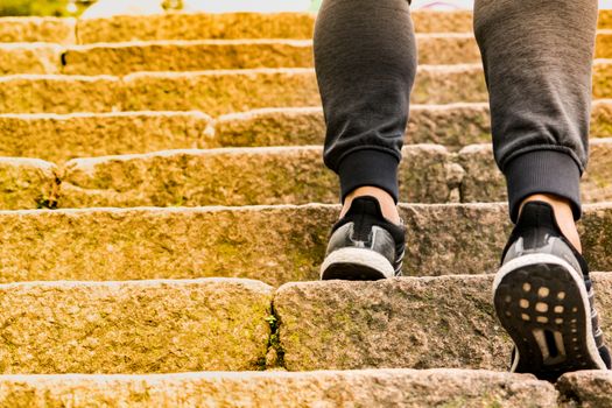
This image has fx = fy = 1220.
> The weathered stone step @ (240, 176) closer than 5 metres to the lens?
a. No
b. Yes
b
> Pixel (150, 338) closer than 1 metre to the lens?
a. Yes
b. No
b
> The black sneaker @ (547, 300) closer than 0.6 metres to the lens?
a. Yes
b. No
b
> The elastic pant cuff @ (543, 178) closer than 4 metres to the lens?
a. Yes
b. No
a
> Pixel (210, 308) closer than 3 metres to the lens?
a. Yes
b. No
a
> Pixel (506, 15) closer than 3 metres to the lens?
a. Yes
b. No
a
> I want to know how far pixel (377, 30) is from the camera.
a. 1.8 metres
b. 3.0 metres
a
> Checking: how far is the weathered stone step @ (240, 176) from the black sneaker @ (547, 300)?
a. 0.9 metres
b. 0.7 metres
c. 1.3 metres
a
